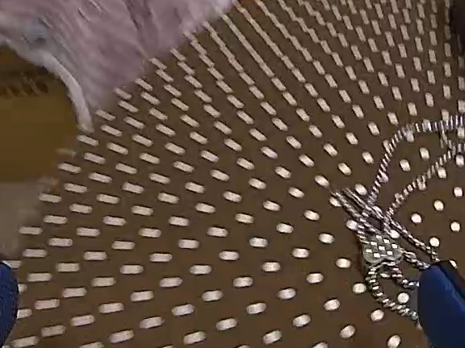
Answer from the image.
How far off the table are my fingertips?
The tips are 4.2cm up.

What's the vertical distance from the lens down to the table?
It's 15.9cm up.

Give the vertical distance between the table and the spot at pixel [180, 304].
Its height is 0.0cm.

